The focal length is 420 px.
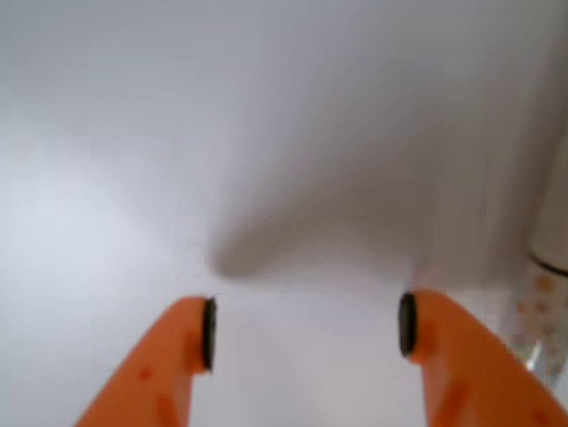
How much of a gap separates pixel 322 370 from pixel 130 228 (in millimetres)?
85

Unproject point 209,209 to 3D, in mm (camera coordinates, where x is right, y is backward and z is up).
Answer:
(-25, -141, 1)

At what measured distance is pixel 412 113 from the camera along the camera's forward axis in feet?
0.421

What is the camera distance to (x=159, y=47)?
0.127m

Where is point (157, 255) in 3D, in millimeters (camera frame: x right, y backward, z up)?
(-44, -146, -15)

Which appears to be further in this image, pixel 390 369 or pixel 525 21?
pixel 390 369

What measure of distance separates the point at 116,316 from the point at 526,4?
164 millimetres

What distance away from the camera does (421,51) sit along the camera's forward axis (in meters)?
0.124

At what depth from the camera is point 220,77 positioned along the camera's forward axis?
0.423ft

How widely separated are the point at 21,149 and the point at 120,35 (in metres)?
0.052

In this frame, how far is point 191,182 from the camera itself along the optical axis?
0.138 metres

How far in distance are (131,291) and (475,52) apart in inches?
5.34

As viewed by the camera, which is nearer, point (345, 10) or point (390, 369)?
point (345, 10)

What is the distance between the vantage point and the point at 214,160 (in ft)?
0.446

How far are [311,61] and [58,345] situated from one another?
5.49 inches

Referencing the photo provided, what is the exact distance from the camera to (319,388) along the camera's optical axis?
15.7 cm

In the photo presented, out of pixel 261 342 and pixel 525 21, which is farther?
pixel 261 342

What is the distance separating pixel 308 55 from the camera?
0.412 ft

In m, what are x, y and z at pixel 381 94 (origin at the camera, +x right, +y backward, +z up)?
(0.029, -0.127, 0.036)

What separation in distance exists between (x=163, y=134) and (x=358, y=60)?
0.212 ft

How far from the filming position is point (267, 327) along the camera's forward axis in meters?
0.152
